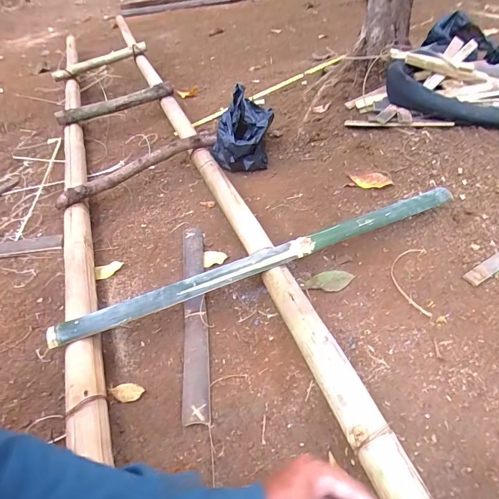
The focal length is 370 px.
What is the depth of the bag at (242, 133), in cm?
91.5
